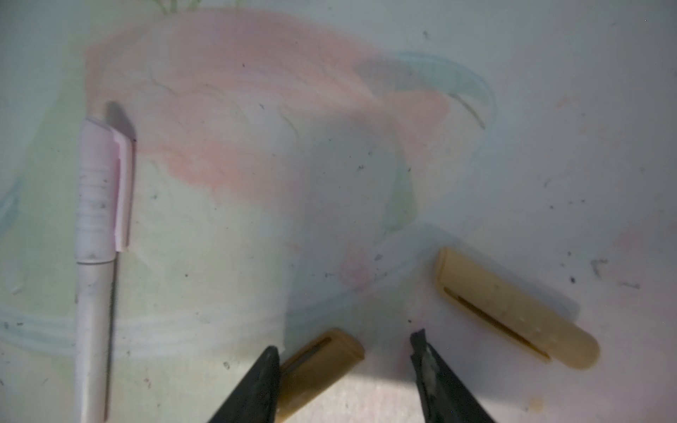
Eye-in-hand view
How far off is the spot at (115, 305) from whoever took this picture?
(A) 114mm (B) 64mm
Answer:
A
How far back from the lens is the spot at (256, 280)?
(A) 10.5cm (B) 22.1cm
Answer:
A
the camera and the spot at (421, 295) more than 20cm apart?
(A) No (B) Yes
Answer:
A
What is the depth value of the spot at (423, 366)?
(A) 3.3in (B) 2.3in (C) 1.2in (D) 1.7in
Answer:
A
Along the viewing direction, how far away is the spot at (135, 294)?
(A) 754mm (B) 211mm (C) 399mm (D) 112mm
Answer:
D
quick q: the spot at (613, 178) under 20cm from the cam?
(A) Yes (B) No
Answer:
A
